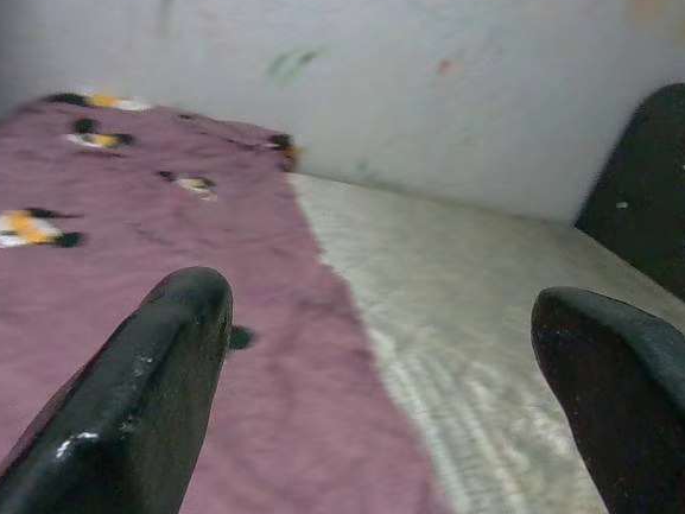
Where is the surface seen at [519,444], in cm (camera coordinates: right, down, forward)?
(24.0, 25.5, 64.5)

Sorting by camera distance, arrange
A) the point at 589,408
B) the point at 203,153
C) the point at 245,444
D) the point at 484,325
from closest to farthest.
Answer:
the point at 589,408 < the point at 245,444 < the point at 484,325 < the point at 203,153

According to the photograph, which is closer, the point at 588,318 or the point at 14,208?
the point at 588,318

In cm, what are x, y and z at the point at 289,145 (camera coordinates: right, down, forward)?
(-14.3, -29.8, 129.9)

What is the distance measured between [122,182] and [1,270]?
12.92 inches

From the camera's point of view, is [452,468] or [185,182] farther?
[185,182]

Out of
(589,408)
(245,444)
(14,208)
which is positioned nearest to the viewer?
(589,408)

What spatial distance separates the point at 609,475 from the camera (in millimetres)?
74

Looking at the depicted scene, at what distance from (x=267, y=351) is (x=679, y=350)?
1.964 ft

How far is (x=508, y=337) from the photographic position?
893 millimetres

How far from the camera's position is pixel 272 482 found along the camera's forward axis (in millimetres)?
462

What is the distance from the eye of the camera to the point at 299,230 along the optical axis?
986 millimetres

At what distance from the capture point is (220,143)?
121.4 centimetres

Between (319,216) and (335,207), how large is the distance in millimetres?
100

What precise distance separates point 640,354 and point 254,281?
730 mm

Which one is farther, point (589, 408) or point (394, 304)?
point (394, 304)

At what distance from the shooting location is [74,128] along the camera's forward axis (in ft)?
3.386

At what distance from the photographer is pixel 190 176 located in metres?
1.033

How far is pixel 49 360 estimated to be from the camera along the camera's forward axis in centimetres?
52.8

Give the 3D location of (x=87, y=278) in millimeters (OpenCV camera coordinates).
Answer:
(-351, 30, 668)

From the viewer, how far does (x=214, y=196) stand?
99.7cm

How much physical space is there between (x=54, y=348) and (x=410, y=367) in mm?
466

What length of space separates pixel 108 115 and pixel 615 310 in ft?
4.014
